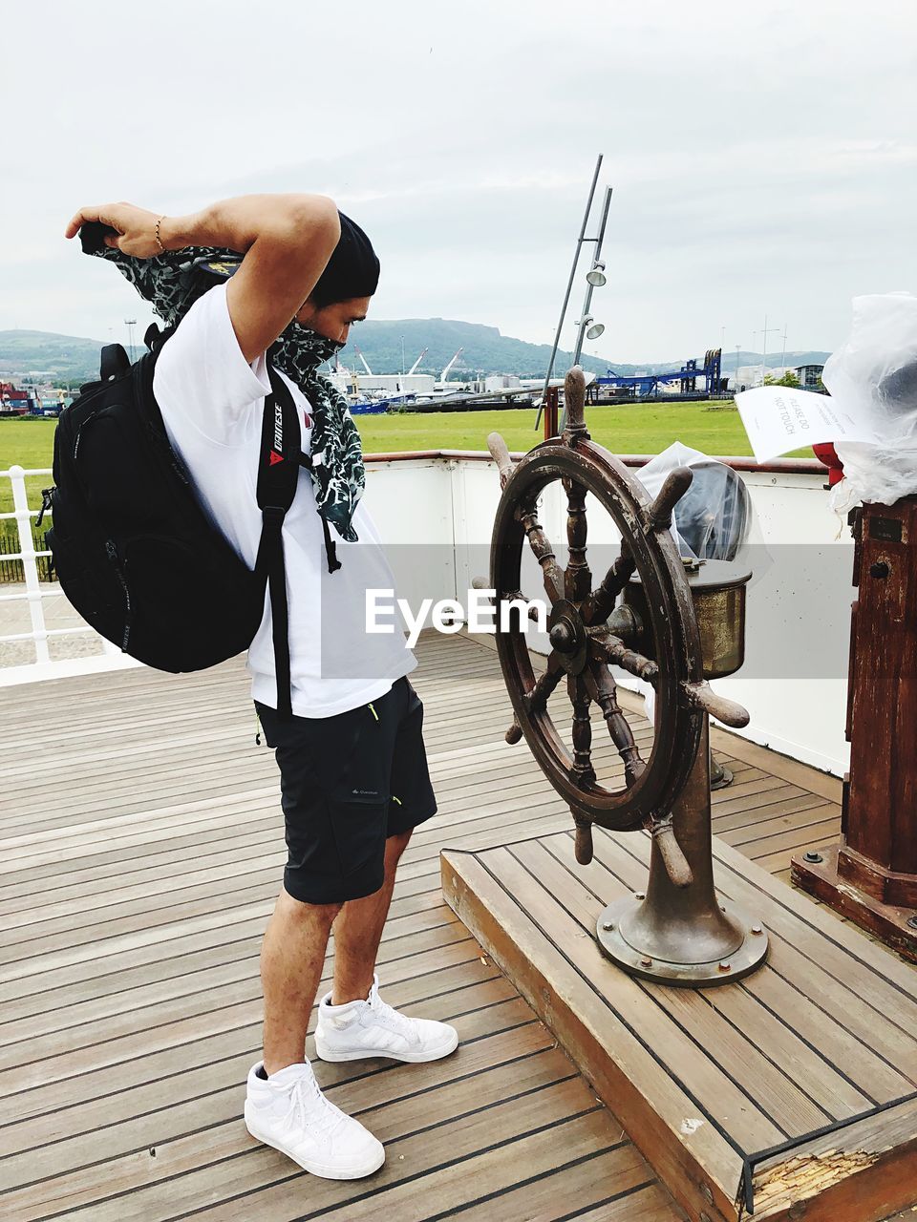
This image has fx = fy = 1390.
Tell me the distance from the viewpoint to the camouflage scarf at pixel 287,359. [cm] The depth is 241.7 centimeters.
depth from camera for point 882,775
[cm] 342.7 centimeters, roughly.
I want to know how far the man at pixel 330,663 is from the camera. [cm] Around 240.9 centimeters.
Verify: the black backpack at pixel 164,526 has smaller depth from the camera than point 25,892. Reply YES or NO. YES
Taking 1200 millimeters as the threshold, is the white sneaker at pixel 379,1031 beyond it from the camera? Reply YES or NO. YES
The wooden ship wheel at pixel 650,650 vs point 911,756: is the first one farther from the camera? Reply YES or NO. NO
